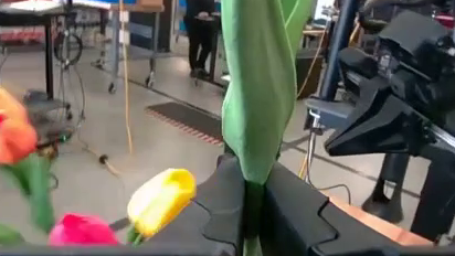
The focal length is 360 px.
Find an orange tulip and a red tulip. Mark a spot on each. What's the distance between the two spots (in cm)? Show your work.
Orange tulip: at (7, 131), depth: about 25.3 cm
Red tulip: at (80, 230), depth: about 20.0 cm
Gap across the image: about 8.9 cm
Depth gap = 25.3 - 20.0 = 5.3 cm
Distance = sqrt(gap across the image^2 + depth gap^2) = sqrt(8.9^2 + 5.3^2) = 10.4 cm
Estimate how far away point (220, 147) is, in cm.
302.9
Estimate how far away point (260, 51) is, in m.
0.080
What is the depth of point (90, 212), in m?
2.034
